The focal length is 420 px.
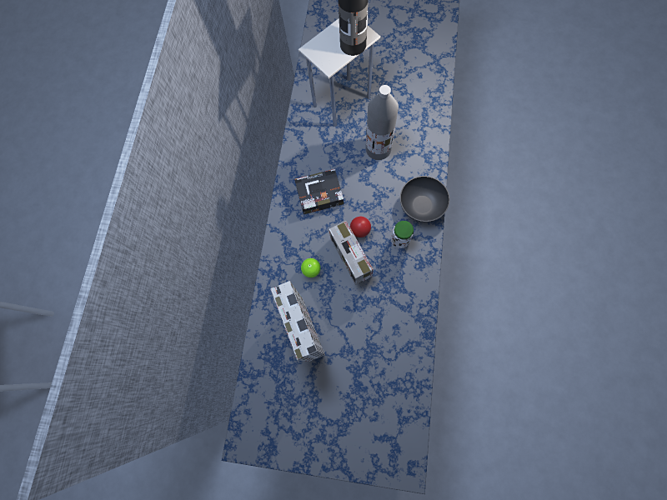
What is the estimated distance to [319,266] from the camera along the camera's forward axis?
127.6 cm

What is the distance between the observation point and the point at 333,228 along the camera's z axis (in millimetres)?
1243

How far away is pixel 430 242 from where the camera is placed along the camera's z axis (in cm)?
131.9

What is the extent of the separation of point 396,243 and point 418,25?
86.8cm

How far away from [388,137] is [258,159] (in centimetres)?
80.3

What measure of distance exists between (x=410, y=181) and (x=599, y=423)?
5.308 ft

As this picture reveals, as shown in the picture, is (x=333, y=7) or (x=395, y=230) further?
(x=333, y=7)

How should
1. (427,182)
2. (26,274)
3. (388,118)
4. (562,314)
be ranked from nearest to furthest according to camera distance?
(388,118) < (427,182) < (562,314) < (26,274)

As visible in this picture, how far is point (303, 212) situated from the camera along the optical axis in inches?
52.93

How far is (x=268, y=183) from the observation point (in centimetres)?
212.3

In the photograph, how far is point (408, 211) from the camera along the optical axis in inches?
52.66

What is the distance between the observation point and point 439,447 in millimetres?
2000

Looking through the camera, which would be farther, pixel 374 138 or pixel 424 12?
pixel 424 12

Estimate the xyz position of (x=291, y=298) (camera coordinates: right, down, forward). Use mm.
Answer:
(-102, 118, 1009)

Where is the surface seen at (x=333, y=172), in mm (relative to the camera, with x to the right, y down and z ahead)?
(1, -250, 1352)

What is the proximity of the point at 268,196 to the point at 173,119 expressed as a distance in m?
1.069

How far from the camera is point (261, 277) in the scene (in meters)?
1.314
